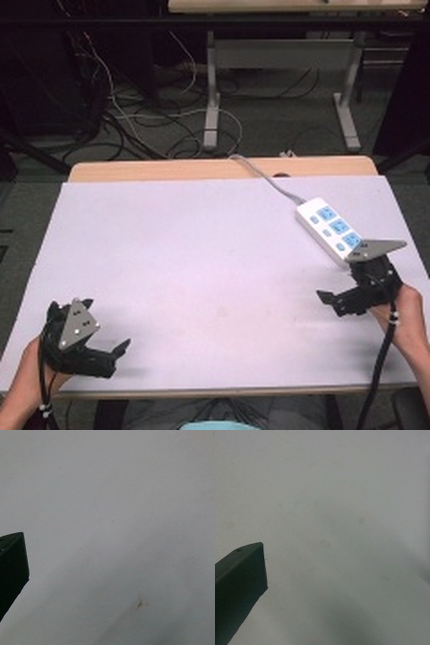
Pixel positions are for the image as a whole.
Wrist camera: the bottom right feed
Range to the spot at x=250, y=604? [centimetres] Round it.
8 centimetres from the camera.

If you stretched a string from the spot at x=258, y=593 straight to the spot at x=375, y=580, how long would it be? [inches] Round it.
4 inches or so.

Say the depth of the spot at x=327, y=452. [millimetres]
That's 230 millimetres.

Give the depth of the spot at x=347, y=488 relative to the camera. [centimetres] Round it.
The depth is 20 centimetres.

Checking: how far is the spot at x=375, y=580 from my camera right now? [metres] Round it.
The depth is 0.16 metres.

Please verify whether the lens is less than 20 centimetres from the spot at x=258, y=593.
yes

